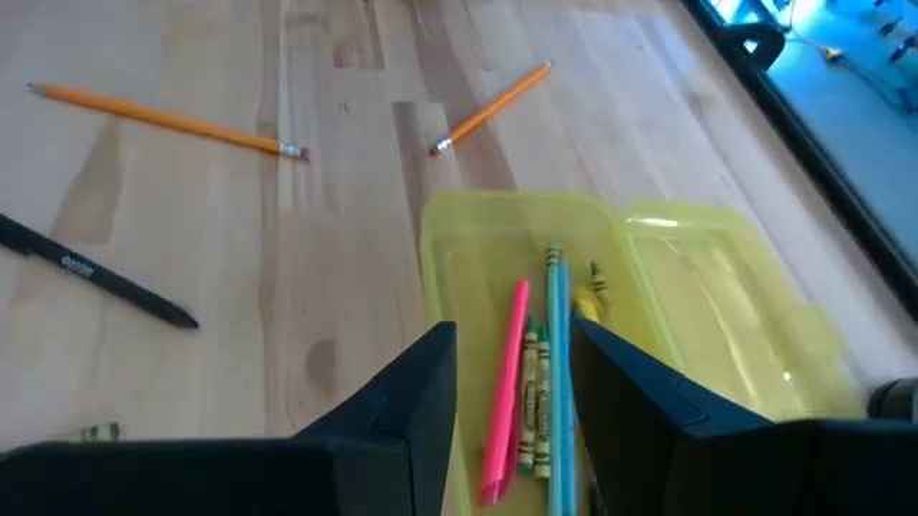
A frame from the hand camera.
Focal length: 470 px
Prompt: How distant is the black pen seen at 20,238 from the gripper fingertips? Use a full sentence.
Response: The Euclidean distance from the gripper fingertips to the black pen seen at 20,238 is 11.8 inches.

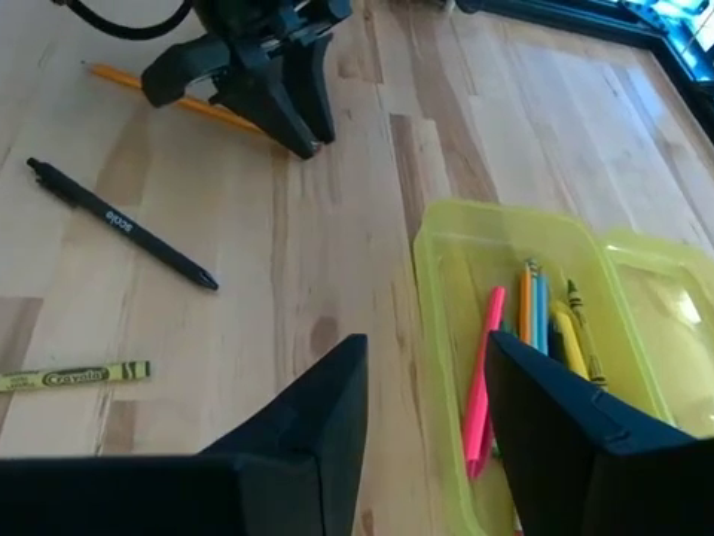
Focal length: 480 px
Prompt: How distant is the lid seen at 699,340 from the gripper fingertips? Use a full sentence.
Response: The Euclidean distance from the gripper fingertips to the lid seen at 699,340 is 14.7 inches.

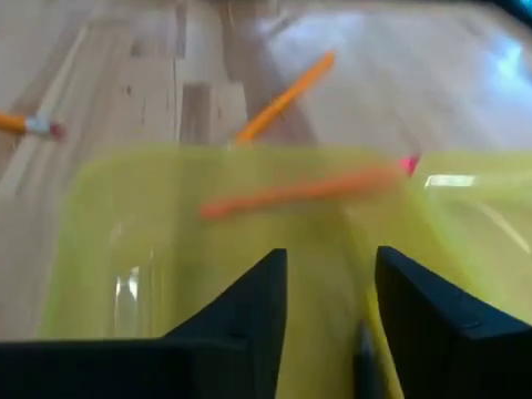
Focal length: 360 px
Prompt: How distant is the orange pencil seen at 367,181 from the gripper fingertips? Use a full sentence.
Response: The Euclidean distance from the gripper fingertips to the orange pencil seen at 367,181 is 4.4 inches.

